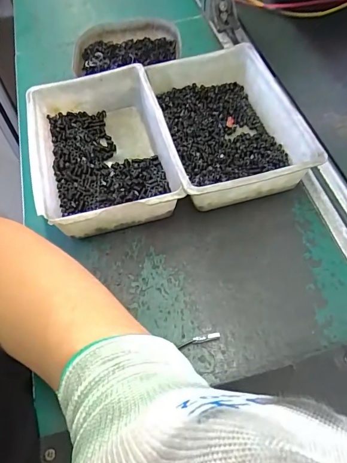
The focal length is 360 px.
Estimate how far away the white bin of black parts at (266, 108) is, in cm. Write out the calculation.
Endpoints: (214, 52), (262, 196)
True size ≈ 17.3 cm
Size in the image = √((262 - 214)² + (196 - 52)²) = 152 px
Depth = focal length × true size / size in the image = 360 × 17.3 / 152 = 41.0 cm
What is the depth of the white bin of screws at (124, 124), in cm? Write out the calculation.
Endpoints: (79, 77), (116, 230)
True size ≈ 17.3 cm
Size in the image = √((116 - 79)² + (230 - 77)²) = 157 px
Depth = focal length × true size / size in the image = 360 × 17.3 / 157 = 39.7 cm
